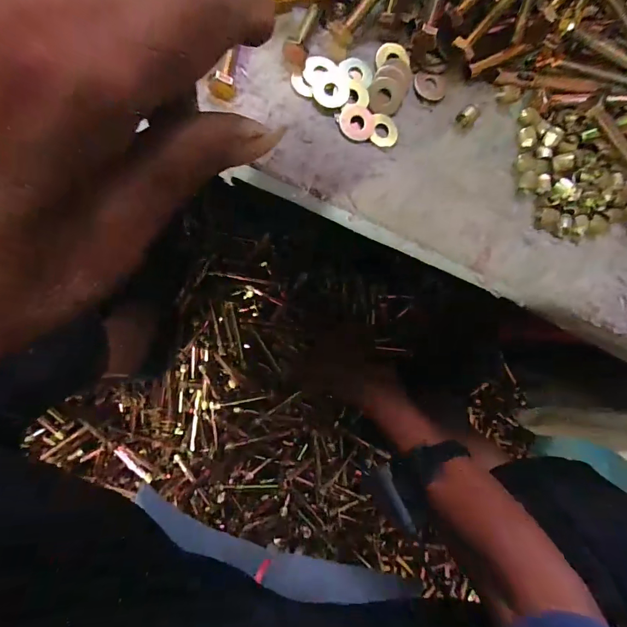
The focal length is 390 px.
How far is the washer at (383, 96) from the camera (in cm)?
26.8
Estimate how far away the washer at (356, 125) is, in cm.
26.1
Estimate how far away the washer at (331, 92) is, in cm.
26.0
